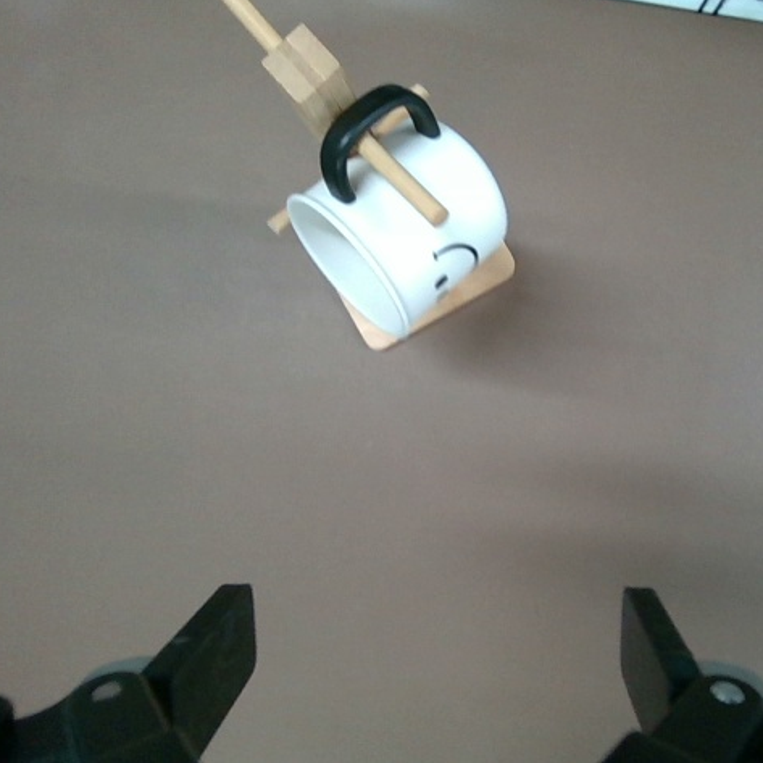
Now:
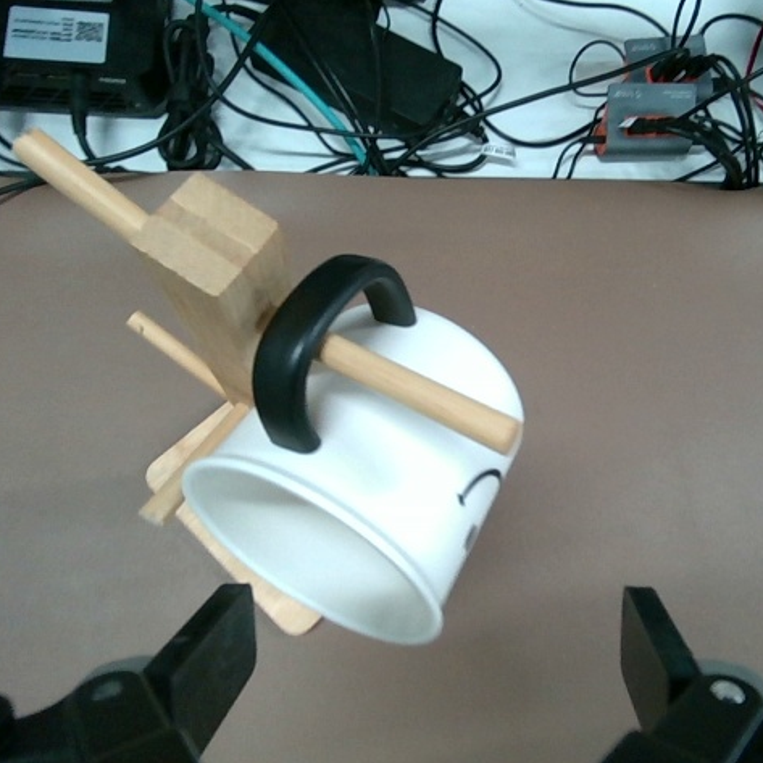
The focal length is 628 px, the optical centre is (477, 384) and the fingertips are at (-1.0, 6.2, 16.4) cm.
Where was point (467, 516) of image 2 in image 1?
[439, 267]
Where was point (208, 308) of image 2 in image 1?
[299, 108]
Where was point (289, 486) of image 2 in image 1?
[333, 221]
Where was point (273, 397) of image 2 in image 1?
[328, 166]
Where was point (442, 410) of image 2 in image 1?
[410, 195]
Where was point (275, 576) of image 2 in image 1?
[348, 294]
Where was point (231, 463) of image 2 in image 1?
[307, 201]
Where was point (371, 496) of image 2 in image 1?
[377, 238]
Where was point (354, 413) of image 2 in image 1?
[379, 186]
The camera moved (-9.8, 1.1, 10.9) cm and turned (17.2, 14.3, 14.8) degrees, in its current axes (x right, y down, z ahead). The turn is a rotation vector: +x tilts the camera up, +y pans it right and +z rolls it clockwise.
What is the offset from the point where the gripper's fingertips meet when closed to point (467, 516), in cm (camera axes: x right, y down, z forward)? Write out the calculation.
Match in image 1: (439, 267)
Lens distortion: small
With the camera's turn undone = (439, 267) rotated by (-17.2, -14.3, -14.8) degrees = (272, 490)
Disparity in x = 272 - 467 = -195 px
Pixels from centre = 272 - 477 = -205 px
Depth = (focal length * move right - pixels from centre * move ahead) / disparity = (628 * (-9.8) - (-205) * 10.9) / (-195) = (-6154.4 - (-2234.5)) / (-195) = -3919.9 / (-195) = 20.1 cm
Right of the camera = (x - centre x) * depth / focal length = (467 - 477) * 20.1 / 628 = -0.3 cm
Down from the camera = (y - centre y) * depth / focal length = (516 - 384) * 20.1 / 628 = 4.2 cm
From the fingertips = (right, down, depth) - fingertips = (-0.3, 4.2, 20.1) - (-1.0, 6.2, 16.4) = (0.7, -2.0, 3.7) cm
If I closed now, would that point be between the fingertips? no
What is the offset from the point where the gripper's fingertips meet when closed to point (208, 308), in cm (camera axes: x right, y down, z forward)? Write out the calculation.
Match in image 1: (299, 108)
Lens distortion: small
With the camera's turn undone = (299, 108) rotated by (-17.2, -14.3, -14.8) degrees = (88, 368)
Disparity in x = 88 - 208 = -120 px
Pixels from centre = 88 - 477 = -389 px
Depth = (focal length * move right - pixels from centre * move ahead) / disparity = (628 * (-9.8) - (-389) * 10.9) / (-120) = (-6154.4 - (-4240.1)) / (-120) = -1914.3 / (-120) = 16.0 cm
Right of the camera = (x - centre x) * depth / focal length = (208 - 477) * 16.0 / 628 = -6.9 cm
Down from the camera = (y - centre y) * depth / focal length = (308 - 384) * 16.0 / 628 = -1.9 cm
From the fingertips = (right, down, depth) - fingertips = (-6.9, -1.9, 16.0) - (-1.0, 6.2, 16.4) = (-5.9, -8.1, -0.4) cm
If I closed now, would that point be between the fingertips? no
